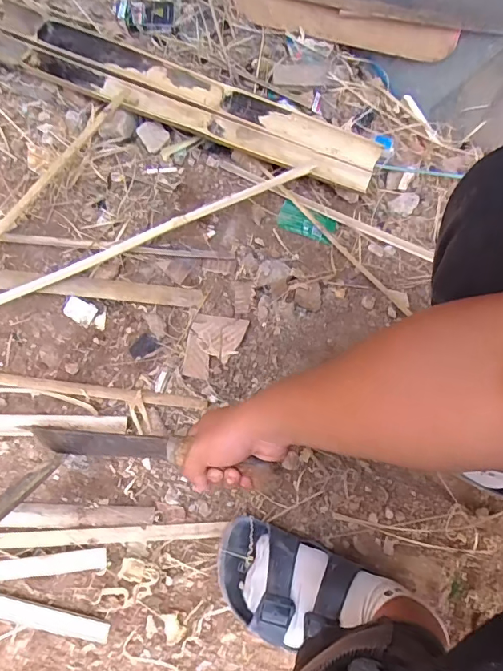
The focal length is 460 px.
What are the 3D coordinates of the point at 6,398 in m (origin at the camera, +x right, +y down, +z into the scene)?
(-0.343, 0.088, 0.648)

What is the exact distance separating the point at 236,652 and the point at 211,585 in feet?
0.26

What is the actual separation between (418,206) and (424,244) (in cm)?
7.9

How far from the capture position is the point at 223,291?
0.72 m

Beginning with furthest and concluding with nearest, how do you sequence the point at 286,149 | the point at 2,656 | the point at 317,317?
the point at 286,149
the point at 317,317
the point at 2,656

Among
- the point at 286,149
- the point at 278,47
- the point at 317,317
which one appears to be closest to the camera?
the point at 317,317

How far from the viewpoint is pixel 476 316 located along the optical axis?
290mm

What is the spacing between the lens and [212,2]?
919 millimetres

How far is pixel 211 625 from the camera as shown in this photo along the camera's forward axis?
0.55m

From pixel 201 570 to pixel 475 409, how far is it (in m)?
0.43

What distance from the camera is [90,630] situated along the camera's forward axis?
0.55 metres

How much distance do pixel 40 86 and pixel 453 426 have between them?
3.062ft

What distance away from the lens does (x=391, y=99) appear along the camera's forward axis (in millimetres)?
846

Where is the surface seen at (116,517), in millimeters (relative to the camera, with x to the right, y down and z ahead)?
(-169, 228, 579)

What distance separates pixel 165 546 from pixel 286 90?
2.582 ft

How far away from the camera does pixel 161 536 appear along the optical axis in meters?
0.57

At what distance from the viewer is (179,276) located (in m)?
0.72

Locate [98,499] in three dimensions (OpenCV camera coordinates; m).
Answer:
(-0.197, 0.210, 0.593)

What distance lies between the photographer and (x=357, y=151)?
2.579 feet

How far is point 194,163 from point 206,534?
23.91 inches

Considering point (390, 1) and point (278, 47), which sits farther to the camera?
point (278, 47)

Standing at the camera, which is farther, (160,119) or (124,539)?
(160,119)

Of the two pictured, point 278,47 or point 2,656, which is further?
point 278,47
